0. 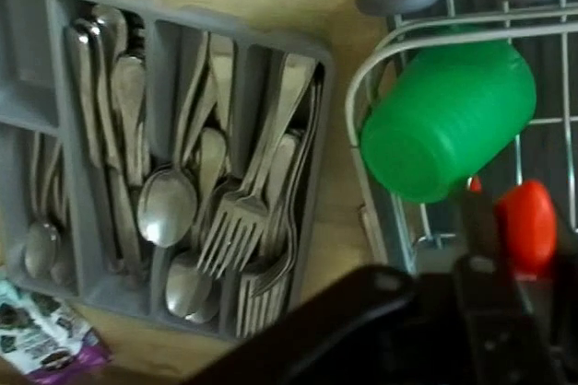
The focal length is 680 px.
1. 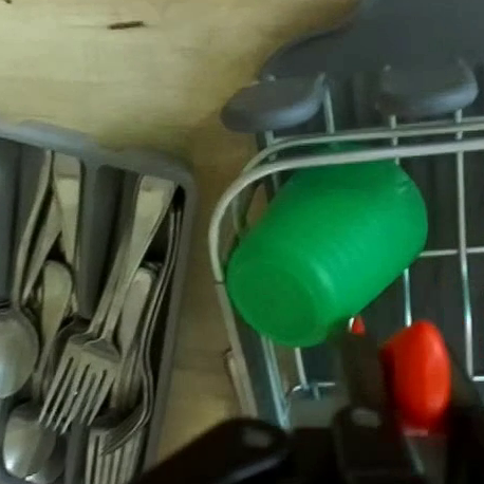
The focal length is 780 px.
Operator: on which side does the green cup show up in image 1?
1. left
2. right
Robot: 2. right
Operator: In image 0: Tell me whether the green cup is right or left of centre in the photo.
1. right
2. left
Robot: 1. right
